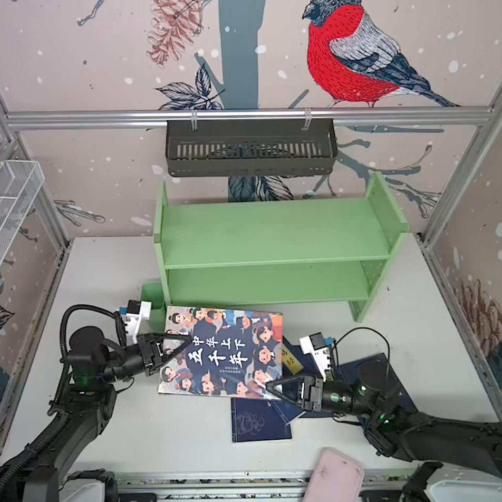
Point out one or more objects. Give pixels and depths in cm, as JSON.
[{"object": "green wooden shelf", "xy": [281, 251], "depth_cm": 81.7}, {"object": "black hanging basket", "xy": [195, 148], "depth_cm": 95.0}]
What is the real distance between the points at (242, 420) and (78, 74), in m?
0.880
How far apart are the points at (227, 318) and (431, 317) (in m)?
0.628
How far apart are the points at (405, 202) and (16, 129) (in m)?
1.098
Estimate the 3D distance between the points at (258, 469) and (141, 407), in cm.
29.7
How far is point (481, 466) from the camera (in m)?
0.506
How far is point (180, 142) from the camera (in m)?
0.957
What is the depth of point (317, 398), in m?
0.677
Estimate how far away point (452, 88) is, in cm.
90.1
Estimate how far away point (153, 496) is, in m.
0.758
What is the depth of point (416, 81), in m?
0.906
